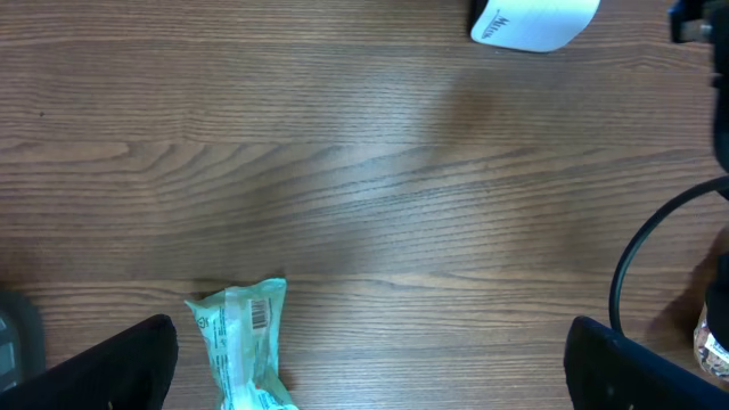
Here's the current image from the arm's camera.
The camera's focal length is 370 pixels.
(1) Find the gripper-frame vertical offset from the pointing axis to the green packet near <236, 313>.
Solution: Move 14.4 centimeters down.
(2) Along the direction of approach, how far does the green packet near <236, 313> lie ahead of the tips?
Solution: 16.7 centimeters along the approach axis.
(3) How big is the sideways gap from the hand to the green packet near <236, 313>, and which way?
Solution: 10.8 centimeters left, approximately.
